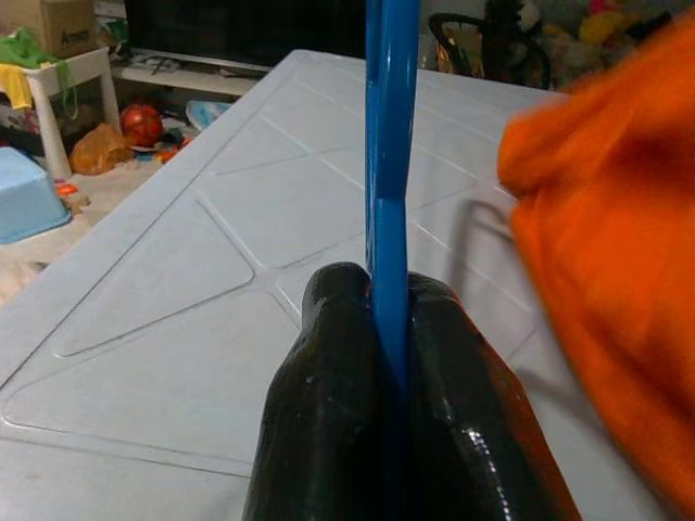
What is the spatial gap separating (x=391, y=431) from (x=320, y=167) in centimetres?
30.6

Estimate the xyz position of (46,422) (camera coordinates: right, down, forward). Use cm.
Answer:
(-10.2, 5.5, 14.7)

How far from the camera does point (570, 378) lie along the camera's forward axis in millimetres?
201

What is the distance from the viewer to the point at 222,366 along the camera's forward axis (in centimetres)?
17.7

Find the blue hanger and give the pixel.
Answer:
(389, 131)

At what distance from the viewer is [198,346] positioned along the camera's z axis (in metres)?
0.184

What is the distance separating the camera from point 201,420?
15.6 cm

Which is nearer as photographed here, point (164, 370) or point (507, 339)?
point (164, 370)

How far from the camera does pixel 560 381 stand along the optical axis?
0.199 meters

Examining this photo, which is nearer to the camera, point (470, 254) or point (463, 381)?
point (463, 381)

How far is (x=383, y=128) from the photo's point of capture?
79mm

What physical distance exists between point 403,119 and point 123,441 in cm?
13.8

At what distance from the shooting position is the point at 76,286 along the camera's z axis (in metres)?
0.202

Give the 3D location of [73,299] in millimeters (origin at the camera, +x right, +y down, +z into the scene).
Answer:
(-124, 18, 196)

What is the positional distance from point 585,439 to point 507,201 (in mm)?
215

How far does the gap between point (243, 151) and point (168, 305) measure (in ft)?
0.632

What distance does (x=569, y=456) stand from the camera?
0.168m

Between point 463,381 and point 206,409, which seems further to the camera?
point 206,409
